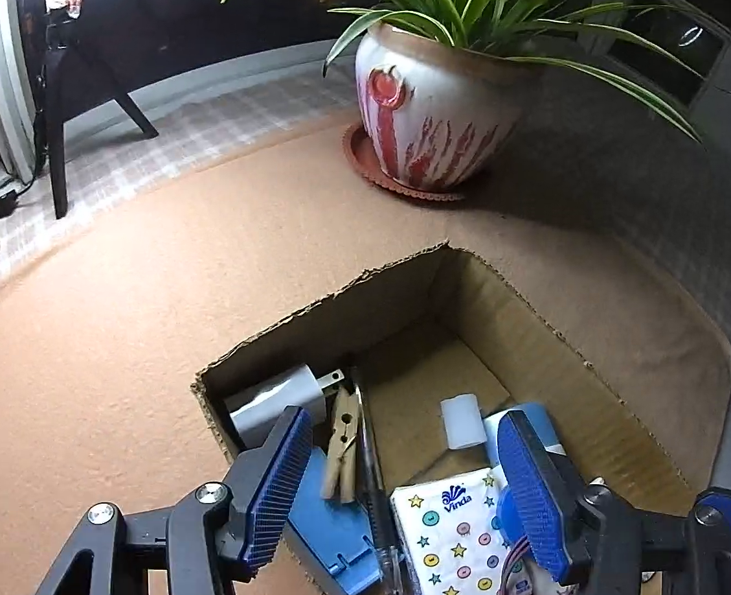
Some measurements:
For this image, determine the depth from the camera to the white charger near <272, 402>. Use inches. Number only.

7.9

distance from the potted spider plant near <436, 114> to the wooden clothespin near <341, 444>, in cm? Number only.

24.7

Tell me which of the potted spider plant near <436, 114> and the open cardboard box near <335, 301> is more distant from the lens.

potted spider plant

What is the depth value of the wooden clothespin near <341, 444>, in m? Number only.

0.219

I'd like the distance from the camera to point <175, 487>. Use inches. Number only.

7.9

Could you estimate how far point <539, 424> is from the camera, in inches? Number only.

8.7

